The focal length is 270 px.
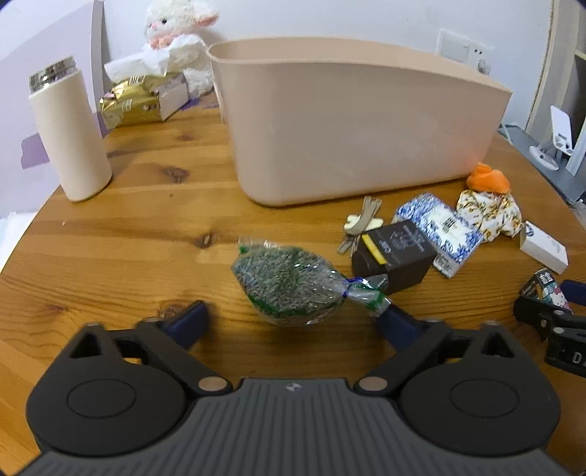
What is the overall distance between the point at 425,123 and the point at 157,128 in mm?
347

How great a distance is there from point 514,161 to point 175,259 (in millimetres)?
470

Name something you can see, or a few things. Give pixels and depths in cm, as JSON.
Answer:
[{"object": "seed bag", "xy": [289, 286], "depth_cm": 12.6}]

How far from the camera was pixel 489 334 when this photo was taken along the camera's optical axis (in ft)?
0.245

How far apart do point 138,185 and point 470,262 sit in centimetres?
30.8

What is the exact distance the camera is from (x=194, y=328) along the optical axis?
0.118 m

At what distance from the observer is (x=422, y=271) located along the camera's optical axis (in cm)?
15.6

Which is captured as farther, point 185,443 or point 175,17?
point 175,17

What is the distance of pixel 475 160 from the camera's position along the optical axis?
9.09 inches

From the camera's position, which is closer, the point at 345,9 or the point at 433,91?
the point at 433,91

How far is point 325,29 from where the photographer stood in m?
0.441

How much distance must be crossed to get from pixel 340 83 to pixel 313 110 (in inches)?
0.92

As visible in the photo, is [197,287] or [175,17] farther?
[175,17]

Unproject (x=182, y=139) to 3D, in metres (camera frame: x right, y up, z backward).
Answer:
(-0.141, 0.124, -0.307)

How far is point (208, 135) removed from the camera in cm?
31.1

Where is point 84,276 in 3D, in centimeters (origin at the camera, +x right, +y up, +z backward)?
(-16.1, -2.9, -16.2)

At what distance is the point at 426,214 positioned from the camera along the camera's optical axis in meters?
0.183

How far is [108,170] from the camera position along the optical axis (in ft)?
0.787
